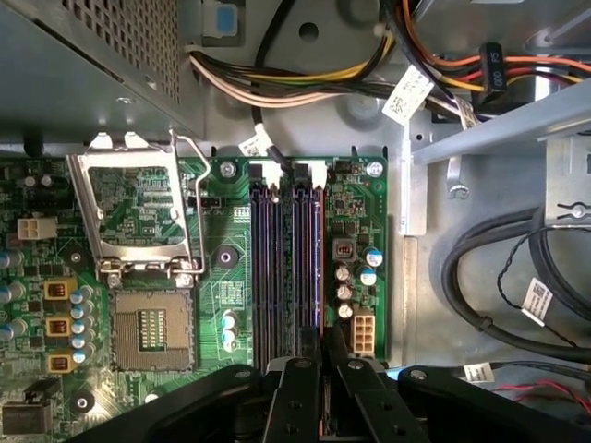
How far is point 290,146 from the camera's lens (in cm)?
18.8

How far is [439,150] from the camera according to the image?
5.92 inches

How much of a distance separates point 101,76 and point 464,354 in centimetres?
21.1

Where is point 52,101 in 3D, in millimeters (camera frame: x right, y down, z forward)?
(-75, -38, 111)

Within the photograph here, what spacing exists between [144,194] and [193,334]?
2.90 inches

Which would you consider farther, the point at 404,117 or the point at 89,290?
the point at 89,290

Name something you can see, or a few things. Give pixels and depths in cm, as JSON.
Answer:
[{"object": "ram", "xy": [319, 268], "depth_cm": 16.7}, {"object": "open processor socket", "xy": [152, 327], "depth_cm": 18.3}]

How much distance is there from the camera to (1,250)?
0.177m

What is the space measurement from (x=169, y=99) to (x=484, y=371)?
193mm

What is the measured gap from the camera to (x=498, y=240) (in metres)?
0.185

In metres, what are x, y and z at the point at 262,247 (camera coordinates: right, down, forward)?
(-0.016, 0.011, 0.176)

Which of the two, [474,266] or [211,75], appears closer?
[211,75]

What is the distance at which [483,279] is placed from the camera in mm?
199

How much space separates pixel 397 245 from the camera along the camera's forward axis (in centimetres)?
19.3

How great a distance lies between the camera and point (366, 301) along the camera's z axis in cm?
18.4

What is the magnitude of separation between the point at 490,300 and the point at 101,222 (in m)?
0.206

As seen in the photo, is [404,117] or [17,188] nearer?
[404,117]

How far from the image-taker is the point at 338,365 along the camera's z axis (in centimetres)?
12.0
